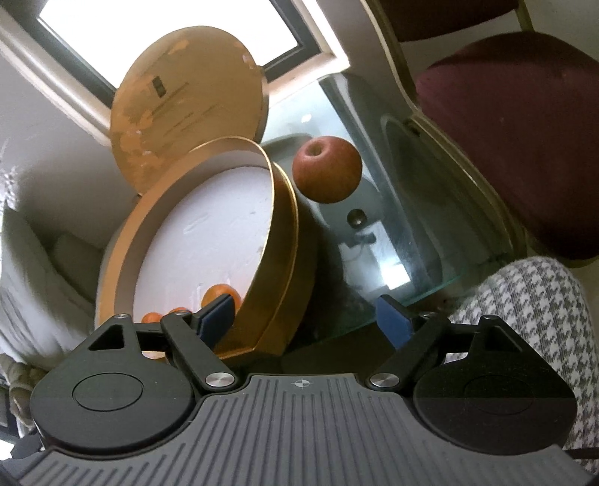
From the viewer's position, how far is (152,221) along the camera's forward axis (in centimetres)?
44.5

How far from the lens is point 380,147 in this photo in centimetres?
36.5

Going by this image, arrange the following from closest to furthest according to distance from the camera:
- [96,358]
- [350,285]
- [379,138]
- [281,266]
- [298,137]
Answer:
[96,358] → [281,266] → [350,285] → [379,138] → [298,137]

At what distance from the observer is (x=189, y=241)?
407 millimetres

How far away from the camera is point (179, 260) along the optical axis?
1.307 ft

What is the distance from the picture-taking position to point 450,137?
1.090ft

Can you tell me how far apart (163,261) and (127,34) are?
0.506 m

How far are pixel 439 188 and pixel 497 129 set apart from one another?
0.374 feet

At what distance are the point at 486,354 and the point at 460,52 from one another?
512 millimetres

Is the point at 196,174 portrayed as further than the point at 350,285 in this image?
Yes

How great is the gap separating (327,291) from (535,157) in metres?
0.283

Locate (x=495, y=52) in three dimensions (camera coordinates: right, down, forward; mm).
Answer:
(319, -323, 307)

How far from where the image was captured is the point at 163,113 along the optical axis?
42.3cm

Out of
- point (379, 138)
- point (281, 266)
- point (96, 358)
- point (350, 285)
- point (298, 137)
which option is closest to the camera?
point (96, 358)

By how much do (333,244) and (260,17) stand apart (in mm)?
511

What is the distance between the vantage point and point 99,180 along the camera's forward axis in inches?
20.52

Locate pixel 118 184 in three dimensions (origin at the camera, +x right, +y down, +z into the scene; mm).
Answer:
(-448, -139, 547)

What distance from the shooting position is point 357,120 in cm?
41.1

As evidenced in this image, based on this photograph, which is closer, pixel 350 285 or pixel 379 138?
pixel 350 285

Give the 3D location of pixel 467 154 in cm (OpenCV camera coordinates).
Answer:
(20.8, -11.6, 30.8)

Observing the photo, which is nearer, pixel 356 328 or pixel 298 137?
pixel 356 328

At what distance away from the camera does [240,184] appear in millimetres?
405

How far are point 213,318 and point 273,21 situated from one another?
616 millimetres
